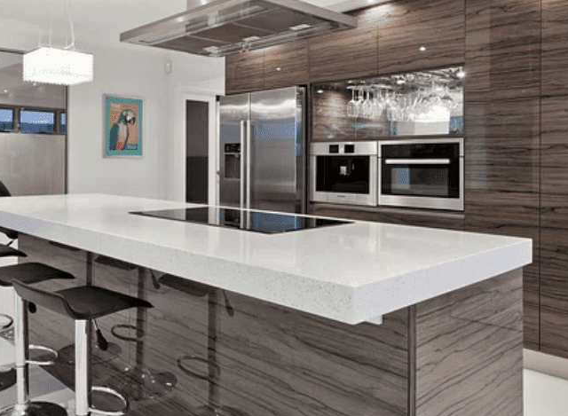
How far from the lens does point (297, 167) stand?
430 centimetres

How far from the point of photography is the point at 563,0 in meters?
2.91

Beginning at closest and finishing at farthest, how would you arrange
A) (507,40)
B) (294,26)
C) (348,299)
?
1. (348,299)
2. (294,26)
3. (507,40)

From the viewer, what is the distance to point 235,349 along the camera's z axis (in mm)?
1888

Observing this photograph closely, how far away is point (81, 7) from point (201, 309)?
12.6 ft

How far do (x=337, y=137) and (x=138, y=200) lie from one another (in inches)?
62.7

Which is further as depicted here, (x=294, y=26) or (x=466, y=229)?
(x=466, y=229)

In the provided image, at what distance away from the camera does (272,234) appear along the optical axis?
6.34ft

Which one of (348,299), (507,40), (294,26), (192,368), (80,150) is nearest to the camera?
(348,299)

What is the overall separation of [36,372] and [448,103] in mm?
2982

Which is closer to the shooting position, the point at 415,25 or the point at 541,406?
the point at 541,406

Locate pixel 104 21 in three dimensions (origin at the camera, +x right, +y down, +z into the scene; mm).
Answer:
(-1787, -1855, 5307)

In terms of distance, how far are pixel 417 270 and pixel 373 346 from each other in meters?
0.28

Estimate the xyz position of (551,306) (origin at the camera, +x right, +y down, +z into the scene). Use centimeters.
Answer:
(149, 54, 310)

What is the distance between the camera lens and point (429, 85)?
11.9ft

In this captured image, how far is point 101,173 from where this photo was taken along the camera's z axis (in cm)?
622

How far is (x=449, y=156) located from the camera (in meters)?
3.50

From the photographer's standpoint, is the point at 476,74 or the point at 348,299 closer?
the point at 348,299

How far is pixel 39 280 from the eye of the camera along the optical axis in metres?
2.43

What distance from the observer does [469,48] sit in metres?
3.31

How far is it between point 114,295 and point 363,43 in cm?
266

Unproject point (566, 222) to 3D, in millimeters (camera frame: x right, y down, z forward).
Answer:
(1533, 73, 2980)

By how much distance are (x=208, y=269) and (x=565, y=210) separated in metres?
2.28
